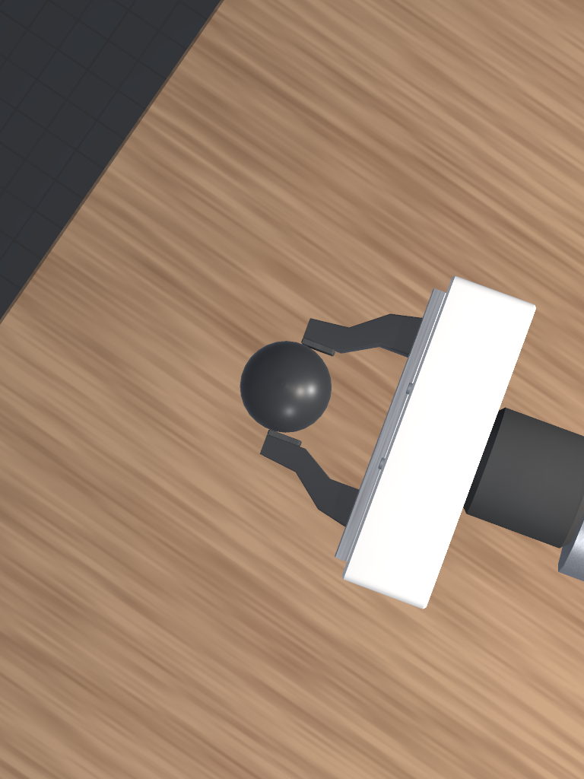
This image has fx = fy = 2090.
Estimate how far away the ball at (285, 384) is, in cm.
89.6
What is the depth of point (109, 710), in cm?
119.2
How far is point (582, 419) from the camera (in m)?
1.20
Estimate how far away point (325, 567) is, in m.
1.20
